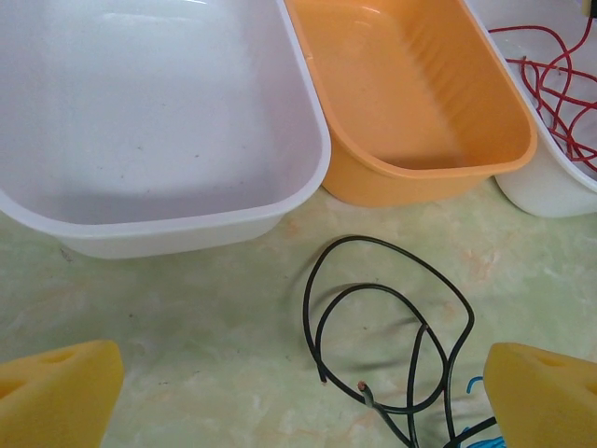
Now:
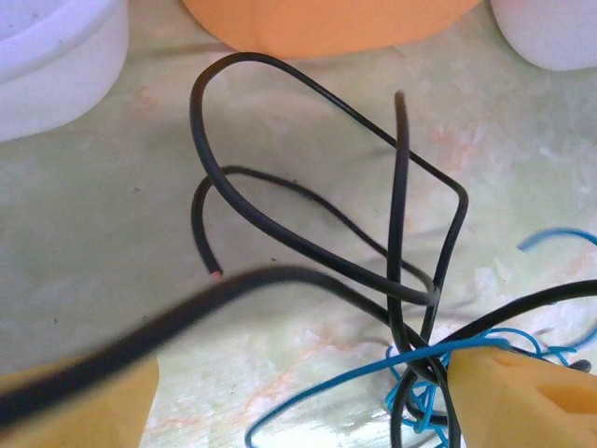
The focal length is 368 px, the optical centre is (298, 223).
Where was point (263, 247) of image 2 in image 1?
[358, 319]
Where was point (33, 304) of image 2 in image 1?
[227, 339]
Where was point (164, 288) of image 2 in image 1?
[299, 339]
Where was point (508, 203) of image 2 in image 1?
[525, 306]
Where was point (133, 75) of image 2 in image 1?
[286, 213]
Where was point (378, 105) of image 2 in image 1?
[426, 235]
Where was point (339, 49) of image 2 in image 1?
[402, 203]
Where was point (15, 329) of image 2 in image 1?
[217, 353]
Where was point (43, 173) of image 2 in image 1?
[238, 263]
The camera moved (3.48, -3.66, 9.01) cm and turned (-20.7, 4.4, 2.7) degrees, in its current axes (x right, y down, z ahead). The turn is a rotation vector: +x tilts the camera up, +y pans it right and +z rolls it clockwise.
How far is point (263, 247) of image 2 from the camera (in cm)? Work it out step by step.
In image 1: (358, 319)
Lens distortion: small
With the camera's turn undone = (358, 319) rotated by (20.7, -4.4, -2.7) degrees = (329, 181)
Parallax in x = 329 - 263 = 66 px
Pixels from centre = 329 - 298 = 31 px
Depth = (focal length * move right - pixels from centre * move ahead) / parallax = (368 * 3.48 - 31 * 9.01) / 66 = (1280.64 - 279.31) / 66 = 1001.33 / 66 = 15.2 cm
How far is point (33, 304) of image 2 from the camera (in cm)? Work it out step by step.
In image 1: (227, 339)
Lens distortion: small
With the camera's turn undone = (227, 339) rotated by (20.7, -4.4, -2.7) degrees = (203, 207)
Parallax in x = 203 - 33 = 170 px
Pixels from centre = 203 - 298 = -95 px
Depth = (focal length * move right - pixels from centre * move ahead) / parallax = (368 * 3.48 - (-95) * 9.01) / 170 = (1280.64 - (-855.95)) / 170 = 2136.59 / 170 = 12.6 cm
